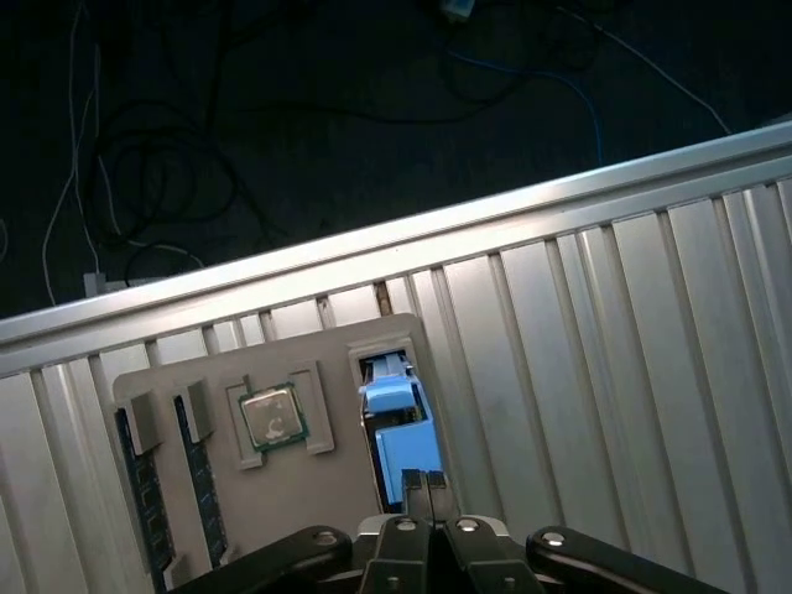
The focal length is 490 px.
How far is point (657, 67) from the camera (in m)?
1.180
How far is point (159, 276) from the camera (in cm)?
115.6
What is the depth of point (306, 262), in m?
0.329
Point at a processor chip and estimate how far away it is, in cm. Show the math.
Location: (270, 411)
Endpoints: (246, 426), (300, 408)
Size in the image = √((300 − 246)² + (426 − 408)²) = 57 px
Physical size ≈ 3.6 cm
Distance = focal length × physical size ÷ size in the image = 490 × 3.6 ÷ 57 = 30.9 cm
